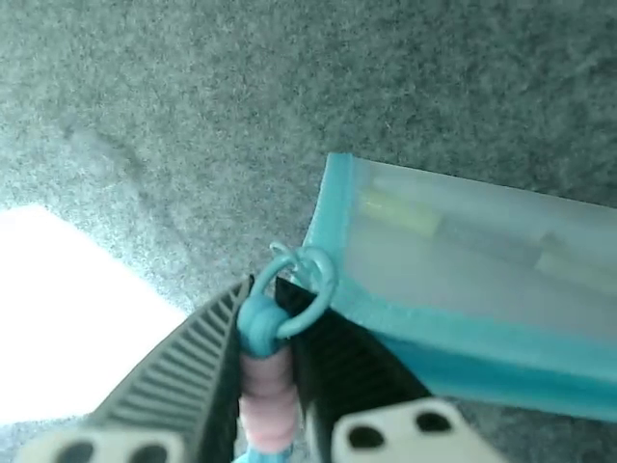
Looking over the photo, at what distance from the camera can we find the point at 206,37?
0.196 meters

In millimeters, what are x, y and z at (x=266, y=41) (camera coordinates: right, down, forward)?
(-19, -86, 194)

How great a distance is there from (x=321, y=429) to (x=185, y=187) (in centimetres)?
16.4

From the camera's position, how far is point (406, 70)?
0.191 metres

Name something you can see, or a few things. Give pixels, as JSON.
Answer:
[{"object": "pouch", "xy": [463, 280]}]

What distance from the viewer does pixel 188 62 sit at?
20.0 cm

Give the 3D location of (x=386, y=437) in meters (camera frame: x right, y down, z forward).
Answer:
(0.011, 0.030, 0.064)

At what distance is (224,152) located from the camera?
0.682ft

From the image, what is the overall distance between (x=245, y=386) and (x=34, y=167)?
187 mm

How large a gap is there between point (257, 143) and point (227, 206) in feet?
0.114

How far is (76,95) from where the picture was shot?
209 millimetres

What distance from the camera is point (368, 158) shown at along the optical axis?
201mm

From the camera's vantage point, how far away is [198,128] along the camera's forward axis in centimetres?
20.7

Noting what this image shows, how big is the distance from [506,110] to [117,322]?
0.219 m

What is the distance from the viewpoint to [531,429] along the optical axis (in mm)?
225

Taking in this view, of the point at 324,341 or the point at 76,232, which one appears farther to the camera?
the point at 76,232

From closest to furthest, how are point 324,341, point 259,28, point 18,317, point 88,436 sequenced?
1. point 88,436
2. point 324,341
3. point 259,28
4. point 18,317

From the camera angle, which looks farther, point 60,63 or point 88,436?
point 60,63
